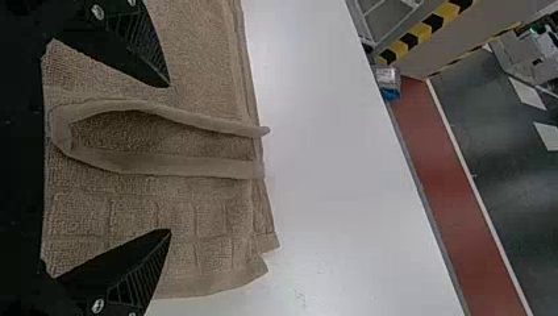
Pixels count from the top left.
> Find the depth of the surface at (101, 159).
20.9 cm.
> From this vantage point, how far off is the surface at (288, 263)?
27.1 cm.
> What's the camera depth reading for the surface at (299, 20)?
42.9 cm.
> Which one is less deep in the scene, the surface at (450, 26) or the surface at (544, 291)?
The surface at (450, 26).
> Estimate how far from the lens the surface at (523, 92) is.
566.0 cm.
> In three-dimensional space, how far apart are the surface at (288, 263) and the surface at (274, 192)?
7.0 cm.
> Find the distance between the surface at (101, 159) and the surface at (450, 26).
242.6 cm.
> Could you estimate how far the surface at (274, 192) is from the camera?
29.3 cm.
